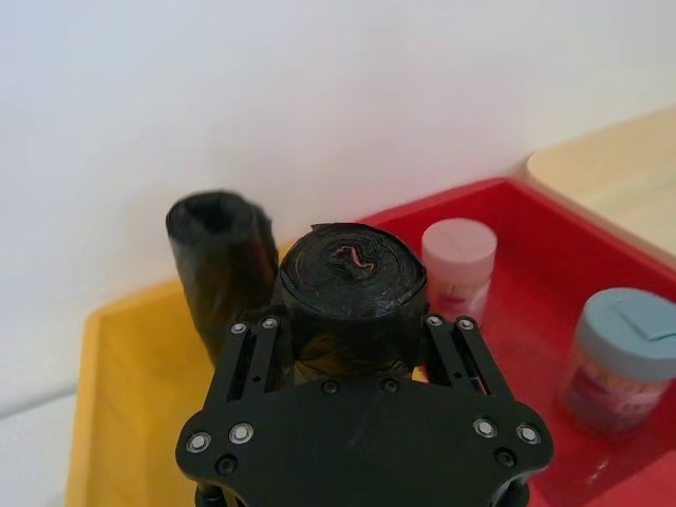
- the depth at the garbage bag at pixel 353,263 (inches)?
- Estimated at 6 inches.
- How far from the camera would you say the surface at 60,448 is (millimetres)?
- Estimated at 297 millimetres.
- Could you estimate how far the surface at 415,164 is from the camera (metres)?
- 0.35 metres or so.
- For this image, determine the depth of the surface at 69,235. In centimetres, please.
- I'd say 25 centimetres.
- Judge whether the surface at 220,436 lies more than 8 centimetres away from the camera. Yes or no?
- yes
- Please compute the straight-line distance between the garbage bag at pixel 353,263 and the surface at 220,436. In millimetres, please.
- The distance is about 72 millimetres.
